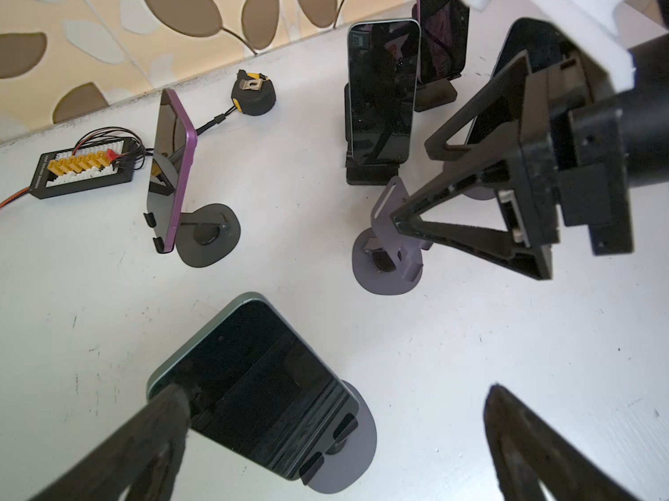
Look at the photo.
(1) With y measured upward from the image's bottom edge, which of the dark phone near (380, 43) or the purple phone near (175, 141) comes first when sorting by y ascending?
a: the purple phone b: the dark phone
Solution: a
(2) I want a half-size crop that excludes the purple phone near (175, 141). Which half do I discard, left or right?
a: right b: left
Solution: b
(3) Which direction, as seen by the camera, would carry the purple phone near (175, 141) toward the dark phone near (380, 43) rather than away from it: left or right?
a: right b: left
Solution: a
